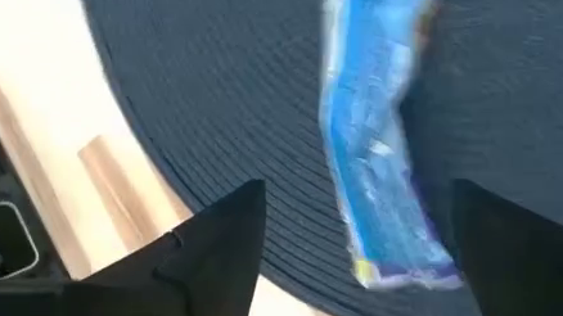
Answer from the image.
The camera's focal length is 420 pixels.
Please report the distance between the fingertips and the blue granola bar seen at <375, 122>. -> Approx. 4.6 centimeters.
